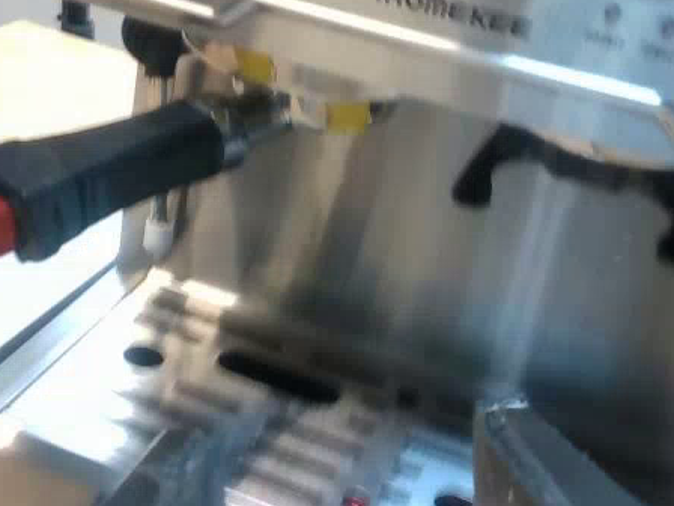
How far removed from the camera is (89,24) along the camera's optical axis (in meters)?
1.078

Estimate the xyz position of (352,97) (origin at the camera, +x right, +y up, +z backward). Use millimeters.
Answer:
(5, 47, -281)

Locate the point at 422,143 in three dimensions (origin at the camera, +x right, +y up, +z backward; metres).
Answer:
(0.034, 0.044, -0.371)

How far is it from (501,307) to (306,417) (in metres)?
0.095

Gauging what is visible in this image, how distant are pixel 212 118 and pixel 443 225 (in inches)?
5.10

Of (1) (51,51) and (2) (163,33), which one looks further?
(1) (51,51)

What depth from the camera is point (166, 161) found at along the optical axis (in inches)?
10.98

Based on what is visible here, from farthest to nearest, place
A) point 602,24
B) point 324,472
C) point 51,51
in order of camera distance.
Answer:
point 51,51, point 324,472, point 602,24

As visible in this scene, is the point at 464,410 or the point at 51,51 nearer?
the point at 464,410

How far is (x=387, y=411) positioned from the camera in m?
0.390

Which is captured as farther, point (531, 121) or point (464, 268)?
point (464, 268)

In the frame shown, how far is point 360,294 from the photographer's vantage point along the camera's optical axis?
0.415 meters

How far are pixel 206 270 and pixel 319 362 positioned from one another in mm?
74

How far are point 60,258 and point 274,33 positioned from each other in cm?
25.2

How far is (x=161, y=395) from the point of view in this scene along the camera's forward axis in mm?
377

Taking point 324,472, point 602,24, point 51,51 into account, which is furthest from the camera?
point 51,51

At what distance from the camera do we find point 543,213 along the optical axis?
365mm

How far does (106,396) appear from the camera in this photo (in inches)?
14.61

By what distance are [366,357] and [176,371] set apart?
0.087 m

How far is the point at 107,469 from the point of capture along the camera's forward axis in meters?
0.342

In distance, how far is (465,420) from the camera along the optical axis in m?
0.392

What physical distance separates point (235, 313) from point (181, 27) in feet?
0.655

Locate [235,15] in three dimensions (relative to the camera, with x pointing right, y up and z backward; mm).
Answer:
(-27, 63, -248)
